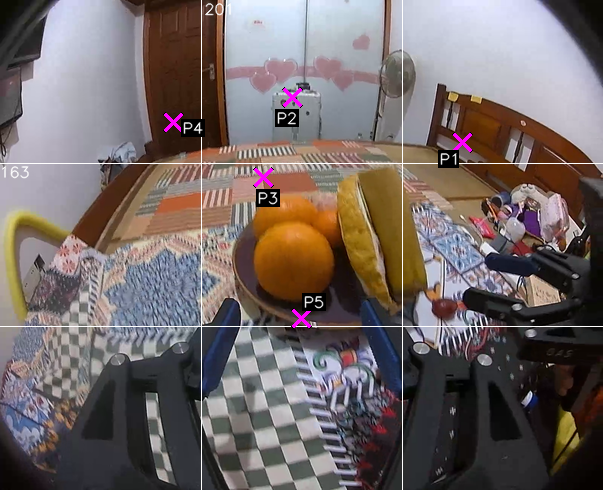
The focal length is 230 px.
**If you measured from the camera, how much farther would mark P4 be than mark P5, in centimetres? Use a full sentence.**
Measured from the camera, mark P4 sits behind mark P5 by 187.6 cm.

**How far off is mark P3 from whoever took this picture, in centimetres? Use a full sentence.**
Mark P3 has a depth from the camera of 84.5 cm.

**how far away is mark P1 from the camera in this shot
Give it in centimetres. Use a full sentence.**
The camera is separated from mark P1 by 115.1 cm.

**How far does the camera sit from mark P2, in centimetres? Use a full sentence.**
Mark P2 sits 144.4 cm from the camera.

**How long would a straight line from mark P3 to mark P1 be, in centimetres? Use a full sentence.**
Between mark P3 and mark P1, the distance is 130.9 cm.

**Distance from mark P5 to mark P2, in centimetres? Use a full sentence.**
Mark P5 lies at a distance from mark P2 of about 169.7 cm.

